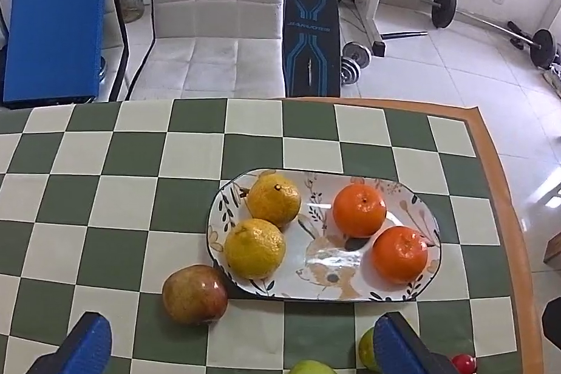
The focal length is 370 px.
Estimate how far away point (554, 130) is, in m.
1.557
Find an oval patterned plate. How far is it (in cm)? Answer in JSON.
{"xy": [326, 266], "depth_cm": 40.4}
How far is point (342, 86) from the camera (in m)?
1.572
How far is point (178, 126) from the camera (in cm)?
50.3
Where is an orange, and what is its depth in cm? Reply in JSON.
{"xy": [359, 212], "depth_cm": 38.8}
